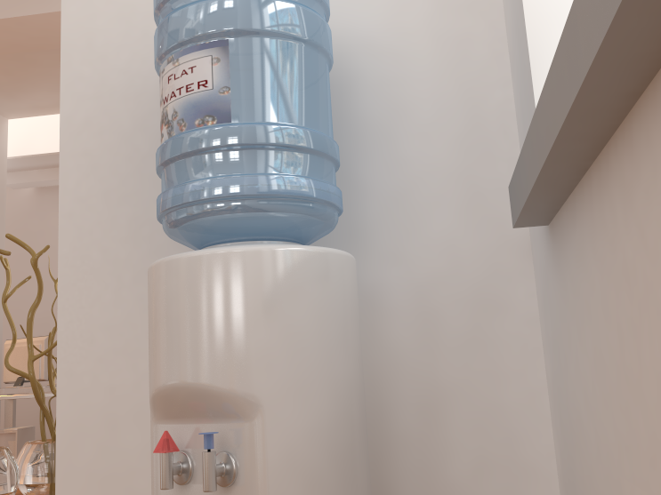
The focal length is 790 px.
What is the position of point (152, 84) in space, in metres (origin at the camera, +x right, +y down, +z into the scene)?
(-0.45, -0.41, 1.96)

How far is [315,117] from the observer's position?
1.52 metres

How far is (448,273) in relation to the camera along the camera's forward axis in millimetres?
1782

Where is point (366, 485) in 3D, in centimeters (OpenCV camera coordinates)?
(6, 43, 145)

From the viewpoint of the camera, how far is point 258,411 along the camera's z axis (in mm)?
1338

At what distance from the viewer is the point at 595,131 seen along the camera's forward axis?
2.95 feet

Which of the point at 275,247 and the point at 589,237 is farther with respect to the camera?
the point at 275,247

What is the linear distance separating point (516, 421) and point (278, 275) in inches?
26.5

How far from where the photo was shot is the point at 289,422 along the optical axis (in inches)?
52.8

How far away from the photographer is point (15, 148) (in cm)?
907

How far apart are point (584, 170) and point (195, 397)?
0.75 metres

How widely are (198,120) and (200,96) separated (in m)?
0.05

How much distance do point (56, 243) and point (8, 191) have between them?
883 mm

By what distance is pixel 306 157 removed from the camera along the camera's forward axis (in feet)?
4.88

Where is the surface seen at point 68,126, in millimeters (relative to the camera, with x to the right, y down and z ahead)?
(-660, -305, 1970)

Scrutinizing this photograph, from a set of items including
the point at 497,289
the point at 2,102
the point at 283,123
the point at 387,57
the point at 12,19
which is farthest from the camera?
the point at 2,102

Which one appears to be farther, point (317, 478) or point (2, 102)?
point (2, 102)

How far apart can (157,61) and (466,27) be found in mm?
747

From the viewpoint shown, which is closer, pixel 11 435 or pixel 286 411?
pixel 286 411

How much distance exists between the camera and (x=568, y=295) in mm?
1331

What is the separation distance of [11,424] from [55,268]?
2.10 metres

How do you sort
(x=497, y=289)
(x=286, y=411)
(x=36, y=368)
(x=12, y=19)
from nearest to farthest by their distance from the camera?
1. (x=286, y=411)
2. (x=497, y=289)
3. (x=12, y=19)
4. (x=36, y=368)

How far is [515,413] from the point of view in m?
1.72
